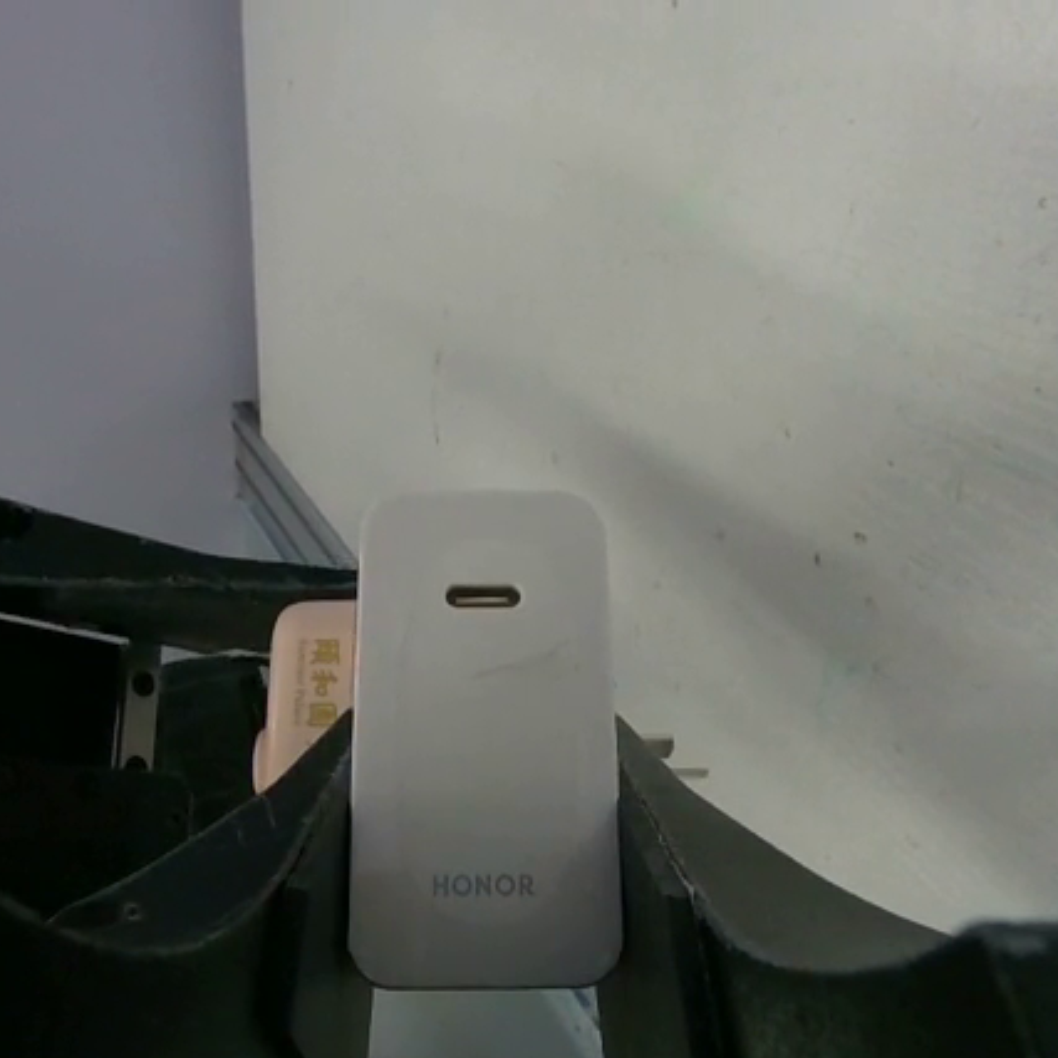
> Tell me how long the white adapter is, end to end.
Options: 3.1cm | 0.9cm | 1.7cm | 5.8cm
5.8cm
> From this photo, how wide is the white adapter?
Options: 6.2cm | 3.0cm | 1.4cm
3.0cm
